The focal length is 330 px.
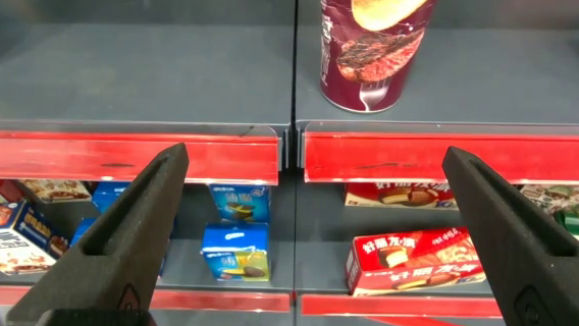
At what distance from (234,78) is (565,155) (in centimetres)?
26.7

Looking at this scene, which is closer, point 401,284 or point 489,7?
point 489,7

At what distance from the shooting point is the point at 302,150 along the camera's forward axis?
25.5 cm

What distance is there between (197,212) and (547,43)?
589 mm

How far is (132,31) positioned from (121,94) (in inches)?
3.65

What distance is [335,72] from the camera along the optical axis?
240 mm

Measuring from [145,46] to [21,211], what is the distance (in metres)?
0.36

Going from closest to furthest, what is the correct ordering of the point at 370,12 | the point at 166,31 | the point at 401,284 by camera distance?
1. the point at 370,12
2. the point at 166,31
3. the point at 401,284

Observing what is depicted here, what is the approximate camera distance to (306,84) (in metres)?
0.28

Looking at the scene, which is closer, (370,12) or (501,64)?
(370,12)

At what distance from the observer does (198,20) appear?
0.34 metres

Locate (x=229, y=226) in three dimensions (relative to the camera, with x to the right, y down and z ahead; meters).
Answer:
(-0.090, 0.097, 0.506)

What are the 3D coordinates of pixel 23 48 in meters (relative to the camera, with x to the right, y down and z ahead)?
(-0.256, -0.111, 0.323)

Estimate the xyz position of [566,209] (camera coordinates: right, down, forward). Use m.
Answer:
(0.459, 0.077, 0.540)

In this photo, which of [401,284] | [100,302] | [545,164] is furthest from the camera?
[401,284]

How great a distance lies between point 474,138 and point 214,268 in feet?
1.40

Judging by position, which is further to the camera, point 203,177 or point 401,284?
point 401,284

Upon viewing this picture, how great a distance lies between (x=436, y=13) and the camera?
1.100ft

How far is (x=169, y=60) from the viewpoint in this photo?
30.7 cm

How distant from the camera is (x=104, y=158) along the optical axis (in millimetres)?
262

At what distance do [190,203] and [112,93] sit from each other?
415 mm

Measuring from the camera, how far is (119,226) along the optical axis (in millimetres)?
85

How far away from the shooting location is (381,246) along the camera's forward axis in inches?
19.78
